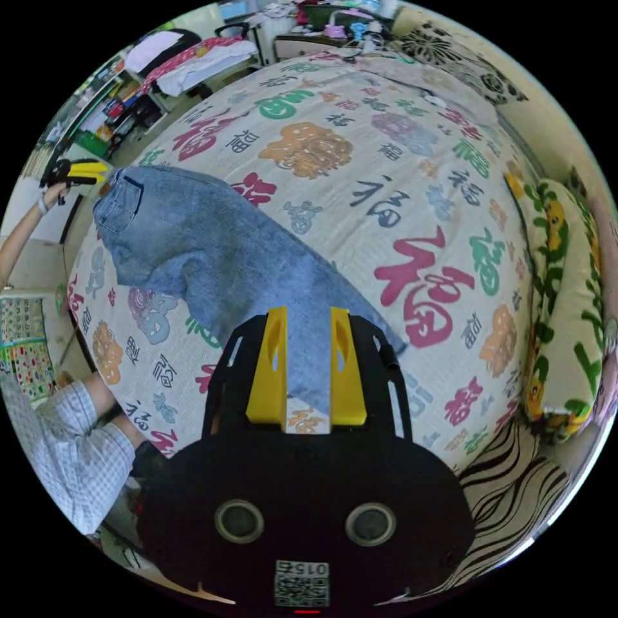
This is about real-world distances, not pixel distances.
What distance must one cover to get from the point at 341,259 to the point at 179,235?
0.319 m

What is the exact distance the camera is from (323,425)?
310mm

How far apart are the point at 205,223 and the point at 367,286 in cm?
31.7

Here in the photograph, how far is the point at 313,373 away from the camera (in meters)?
0.301

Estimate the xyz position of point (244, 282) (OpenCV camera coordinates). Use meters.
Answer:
(-0.110, -0.050, 0.285)

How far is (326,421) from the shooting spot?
0.310m

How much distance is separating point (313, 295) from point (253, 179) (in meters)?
0.262

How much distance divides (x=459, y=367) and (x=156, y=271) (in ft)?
2.157

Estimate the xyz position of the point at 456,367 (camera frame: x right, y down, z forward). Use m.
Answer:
(0.316, 0.119, 0.305)

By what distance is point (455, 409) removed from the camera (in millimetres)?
313

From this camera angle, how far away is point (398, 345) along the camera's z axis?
29.7 centimetres

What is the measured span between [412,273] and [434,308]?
0.262ft

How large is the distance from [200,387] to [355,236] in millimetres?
411

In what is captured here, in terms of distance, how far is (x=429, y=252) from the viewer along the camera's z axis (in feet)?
0.959

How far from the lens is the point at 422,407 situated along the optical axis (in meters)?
0.310

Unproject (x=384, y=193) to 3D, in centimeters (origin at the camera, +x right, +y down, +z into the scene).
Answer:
(14.1, -22.8, 28.6)

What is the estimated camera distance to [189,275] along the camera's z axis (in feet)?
0.916

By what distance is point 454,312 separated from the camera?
29.8 cm
